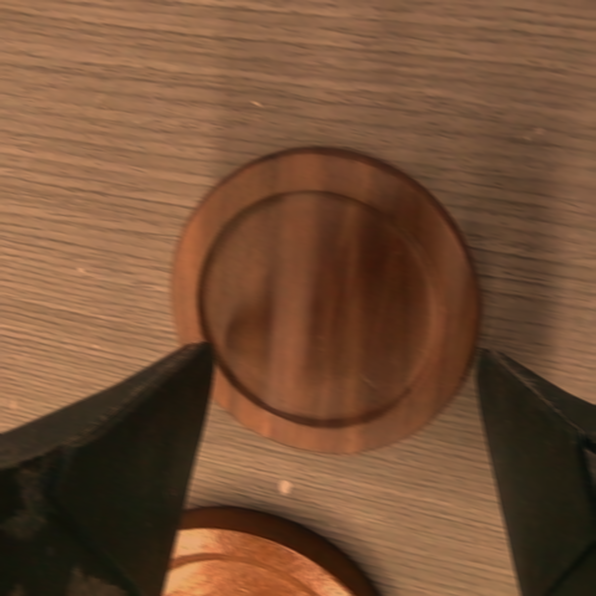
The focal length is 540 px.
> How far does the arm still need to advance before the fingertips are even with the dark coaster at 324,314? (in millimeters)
11
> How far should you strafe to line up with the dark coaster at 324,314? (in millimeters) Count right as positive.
-4
